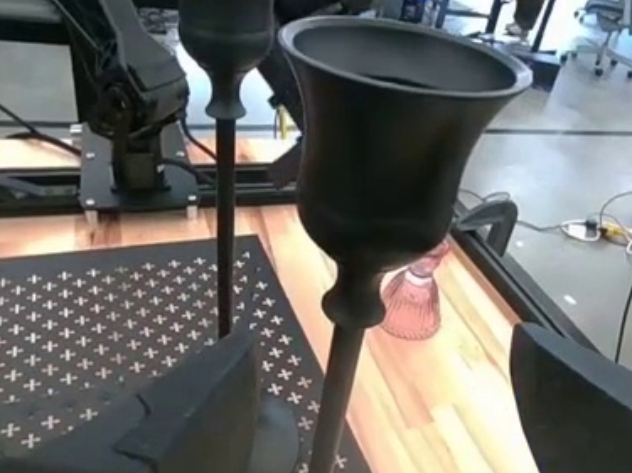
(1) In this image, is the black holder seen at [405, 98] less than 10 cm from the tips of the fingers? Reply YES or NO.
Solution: YES
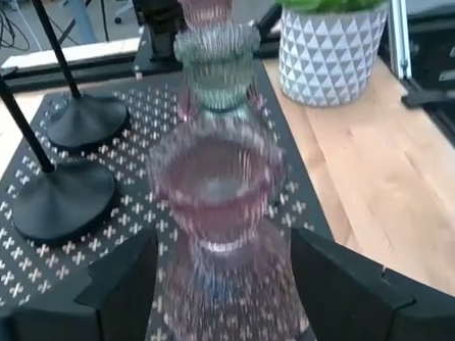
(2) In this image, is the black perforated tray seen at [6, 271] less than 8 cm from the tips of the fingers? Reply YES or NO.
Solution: NO
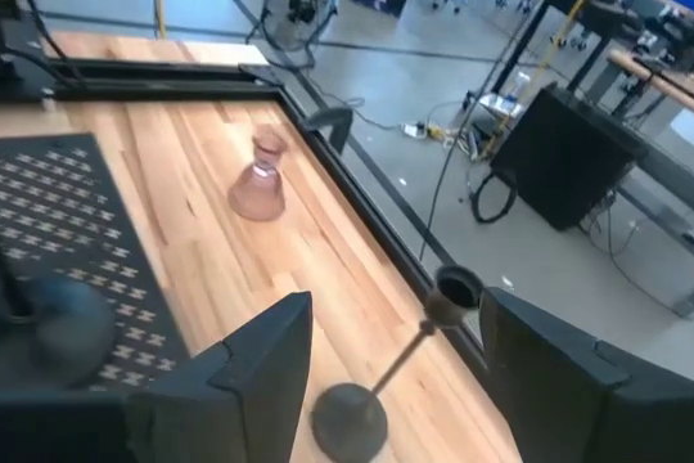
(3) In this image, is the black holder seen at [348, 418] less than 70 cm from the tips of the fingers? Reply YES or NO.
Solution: YES
